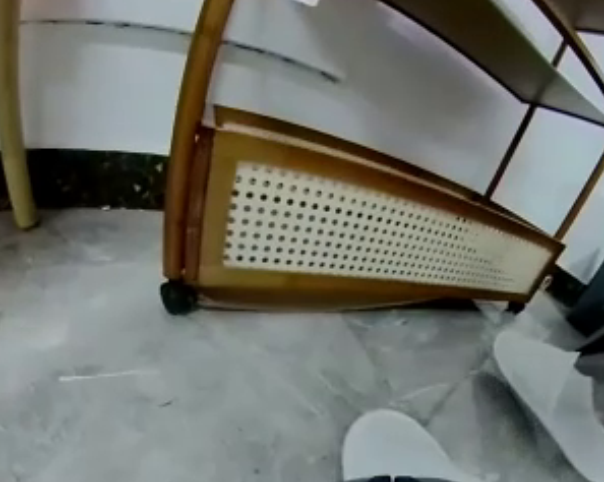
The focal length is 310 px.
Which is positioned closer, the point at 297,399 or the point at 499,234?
the point at 297,399

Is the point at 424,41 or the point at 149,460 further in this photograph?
the point at 424,41

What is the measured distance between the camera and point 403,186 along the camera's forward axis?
13.33 inches

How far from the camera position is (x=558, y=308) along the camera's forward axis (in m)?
0.732

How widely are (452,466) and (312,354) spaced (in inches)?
7.48

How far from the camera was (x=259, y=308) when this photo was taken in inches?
14.93

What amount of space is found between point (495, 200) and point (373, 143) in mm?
468

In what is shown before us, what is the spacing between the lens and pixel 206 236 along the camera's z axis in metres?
0.307

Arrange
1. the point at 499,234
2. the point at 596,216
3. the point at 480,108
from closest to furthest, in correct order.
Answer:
the point at 499,234
the point at 480,108
the point at 596,216

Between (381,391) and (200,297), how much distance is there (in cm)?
22.4

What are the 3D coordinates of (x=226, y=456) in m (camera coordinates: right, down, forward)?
(-0.068, 0.158, 0.204)

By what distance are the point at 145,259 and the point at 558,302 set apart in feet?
3.719

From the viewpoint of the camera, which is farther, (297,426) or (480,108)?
(480,108)

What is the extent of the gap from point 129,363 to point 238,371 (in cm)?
10.3

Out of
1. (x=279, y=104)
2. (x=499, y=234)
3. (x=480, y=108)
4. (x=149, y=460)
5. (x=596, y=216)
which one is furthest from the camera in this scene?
(x=596, y=216)

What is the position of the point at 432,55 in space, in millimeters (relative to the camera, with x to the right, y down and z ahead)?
(240, -400, 590)

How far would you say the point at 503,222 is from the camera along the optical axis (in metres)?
0.406

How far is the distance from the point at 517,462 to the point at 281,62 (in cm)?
68.3

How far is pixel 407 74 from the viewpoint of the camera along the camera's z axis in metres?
0.599

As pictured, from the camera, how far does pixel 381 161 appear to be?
2.097 ft

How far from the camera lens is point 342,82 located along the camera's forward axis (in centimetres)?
57.8

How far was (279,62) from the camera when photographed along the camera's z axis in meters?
0.534

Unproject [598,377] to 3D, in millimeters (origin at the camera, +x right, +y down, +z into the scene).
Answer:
(329, 137, 215)
